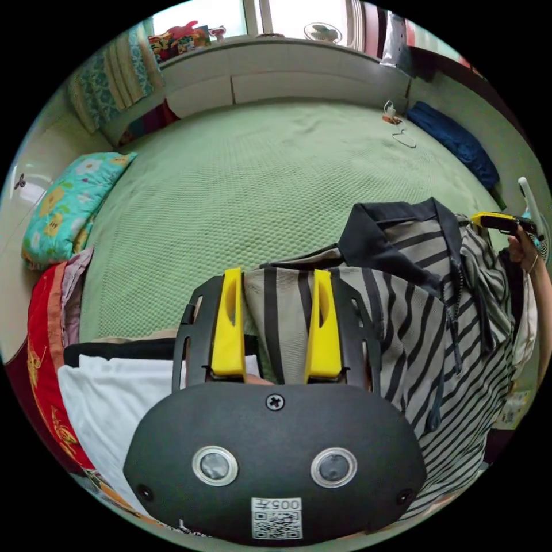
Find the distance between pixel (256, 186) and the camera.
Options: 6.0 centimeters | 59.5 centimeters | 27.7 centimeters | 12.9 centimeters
27.7 centimeters
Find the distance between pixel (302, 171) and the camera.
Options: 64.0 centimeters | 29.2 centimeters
29.2 centimeters
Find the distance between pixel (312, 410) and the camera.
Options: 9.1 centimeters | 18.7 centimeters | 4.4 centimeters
4.4 centimeters
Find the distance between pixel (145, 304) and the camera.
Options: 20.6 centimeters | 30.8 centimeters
20.6 centimeters
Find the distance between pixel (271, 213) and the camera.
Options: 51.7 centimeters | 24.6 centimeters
24.6 centimeters
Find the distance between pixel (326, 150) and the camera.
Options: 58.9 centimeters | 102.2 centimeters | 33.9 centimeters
33.9 centimeters
